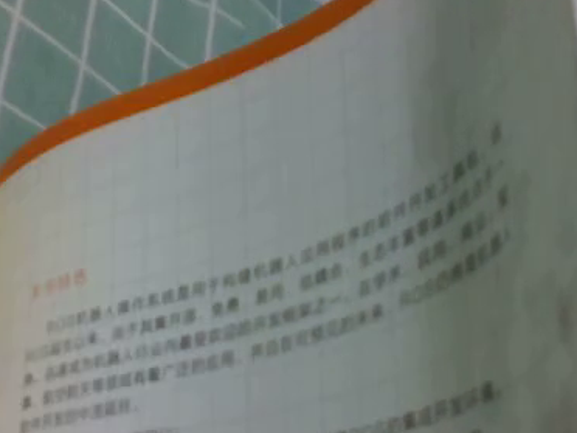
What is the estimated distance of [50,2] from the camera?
419mm

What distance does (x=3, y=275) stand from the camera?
0.235m

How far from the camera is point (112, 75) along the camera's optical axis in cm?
43.9

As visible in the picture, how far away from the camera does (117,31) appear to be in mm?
452

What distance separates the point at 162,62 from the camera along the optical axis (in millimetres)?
475

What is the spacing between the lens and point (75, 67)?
0.420 metres

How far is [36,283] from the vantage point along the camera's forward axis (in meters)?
0.226

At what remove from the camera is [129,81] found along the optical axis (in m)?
0.449

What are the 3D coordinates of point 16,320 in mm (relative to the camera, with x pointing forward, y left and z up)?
(226, 67, -25)

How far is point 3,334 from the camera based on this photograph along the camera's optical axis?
0.227m

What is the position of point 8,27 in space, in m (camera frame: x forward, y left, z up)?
(0.393, 0.117, 0.079)
